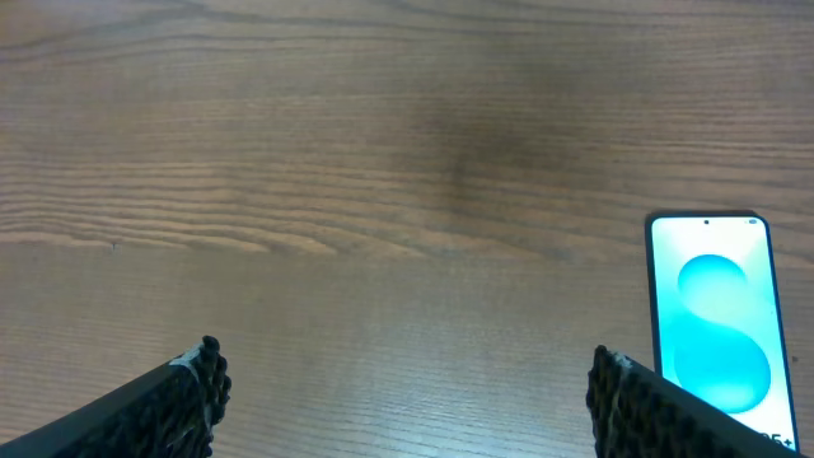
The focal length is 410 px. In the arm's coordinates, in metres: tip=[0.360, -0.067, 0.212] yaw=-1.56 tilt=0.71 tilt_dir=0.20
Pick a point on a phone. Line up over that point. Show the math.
Phone: pixel (719, 347)
Spot straight below the gripper: (453, 343)
Offset right in the picture ≈ 0.175 m
Offset up in the picture ≈ 0.000 m
Picture right, in the arm's axes = (cos(yaw), sin(yaw)) = (cos(-1.56), sin(-1.56)) = (0.011, -1.000)
Picture up, in the arm's axes = (-sin(yaw), cos(yaw)) = (1.000, 0.011)
Move = offset right × picture right + offset up × picture up = 0.175 × (0.011, -1.000) + 0.000 × (1.000, 0.011) = (0.002, -0.175) m
New position = tip + move = (0.360, -0.067) + (0.002, -0.175) = (0.362, -0.242) m
Distance to move = √(0.002² + (-0.175)²) = 0.175 m
Lined up before moving (within 0.02 m)? 0.175 ≥ 0.02, so no
